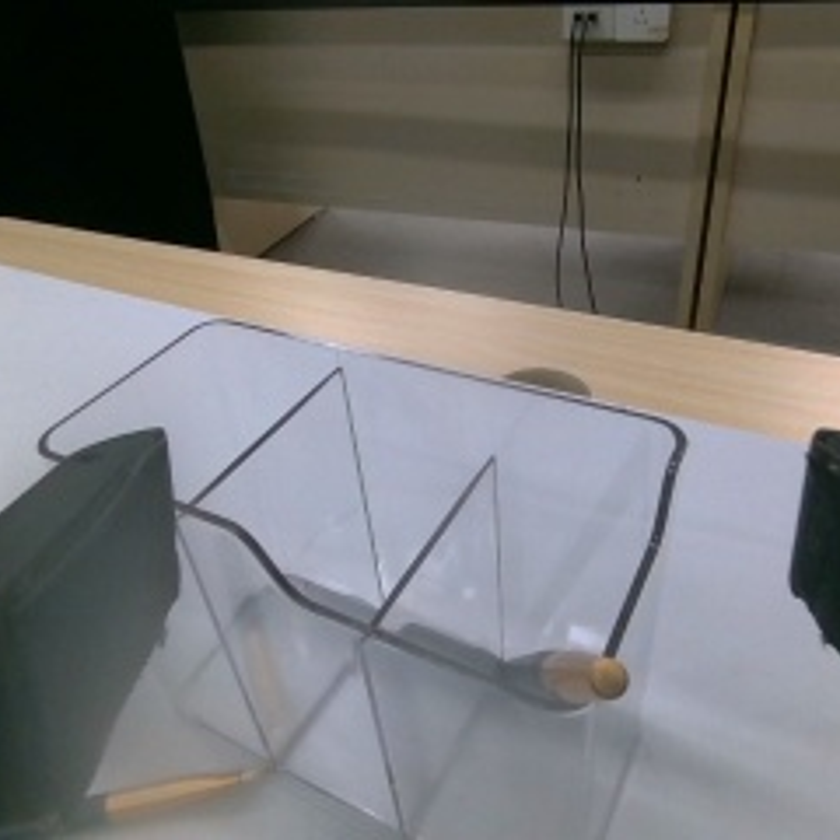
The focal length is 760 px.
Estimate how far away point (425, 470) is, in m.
0.197
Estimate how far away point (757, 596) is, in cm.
23.6
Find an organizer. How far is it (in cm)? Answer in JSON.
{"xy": [425, 505], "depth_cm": 20.5}
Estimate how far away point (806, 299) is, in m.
1.619
